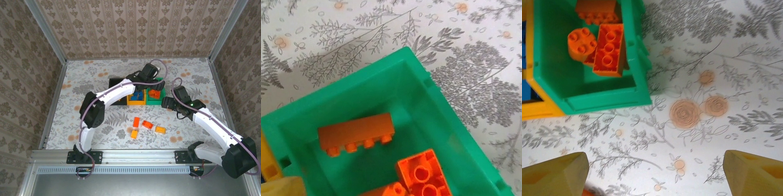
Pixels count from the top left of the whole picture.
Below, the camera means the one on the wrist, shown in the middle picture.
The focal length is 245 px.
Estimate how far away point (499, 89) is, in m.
0.28
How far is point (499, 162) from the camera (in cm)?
25.3
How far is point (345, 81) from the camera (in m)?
0.18
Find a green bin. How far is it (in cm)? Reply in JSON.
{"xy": [456, 135], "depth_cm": 17.7}
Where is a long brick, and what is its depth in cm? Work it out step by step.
Location: (357, 135)
Edges: (320, 144), (392, 126)
Span in pixels = √((392 - 320)² + (144 - 126)²) = 74 px
Physical span ≈ 6.2 cm
Distance from the camera = focal length × physical span / span in pixels = 245 × 6.2 / 74 = 20.5 cm
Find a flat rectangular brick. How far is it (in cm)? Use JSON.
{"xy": [430, 194], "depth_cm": 19.3}
